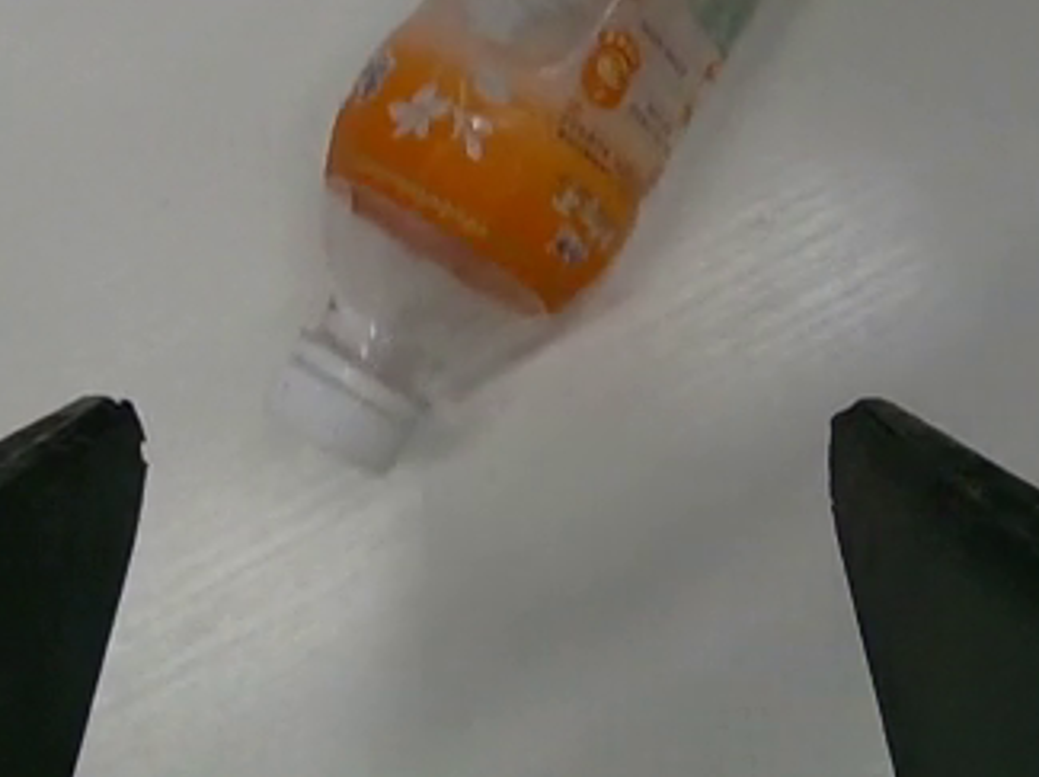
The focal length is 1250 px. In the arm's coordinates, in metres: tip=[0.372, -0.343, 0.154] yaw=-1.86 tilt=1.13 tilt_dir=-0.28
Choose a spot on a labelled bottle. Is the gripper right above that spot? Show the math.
Labelled bottle: pixel (506, 135)
Going straight down, the gripper lands at: (524, 493)
Offset right in the picture ≈ -0.001 m
Offset up in the picture ≈ 0.059 m
Picture right, in the arm's axes = (cos(yaw), sin(yaw)) = (cos(-1.86), sin(-1.86)) = (-0.285, -0.958)
Picture up, in the arm's axes = (-sin(yaw), cos(yaw)) = (0.958, -0.285)
Move = offset right × picture right + offset up × picture up = -0.001 × (-0.285, -0.958) + 0.059 × (0.958, -0.285) = (0.057, -0.016) m
Goal = tip + move = (0.372, -0.343) + (0.057, -0.016) = (0.429, -0.359) m
Distance to move = √(0.057² + (-0.016)²) = 0.059 m
Lined up (within 0.02 m)? 0.059 ≥ 0.02, so no
